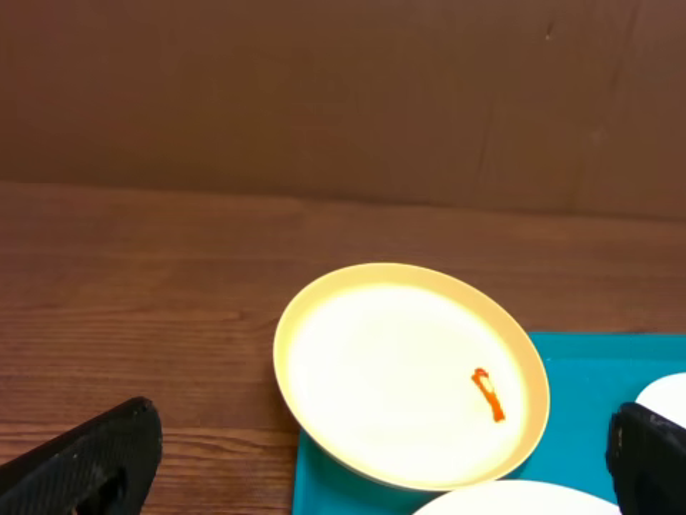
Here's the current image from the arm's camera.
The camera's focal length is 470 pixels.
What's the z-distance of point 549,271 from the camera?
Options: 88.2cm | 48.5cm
48.5cm

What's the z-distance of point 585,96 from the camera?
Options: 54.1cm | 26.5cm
54.1cm

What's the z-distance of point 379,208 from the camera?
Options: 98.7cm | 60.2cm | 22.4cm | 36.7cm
60.2cm

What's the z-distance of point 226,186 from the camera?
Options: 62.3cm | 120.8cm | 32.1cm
62.3cm

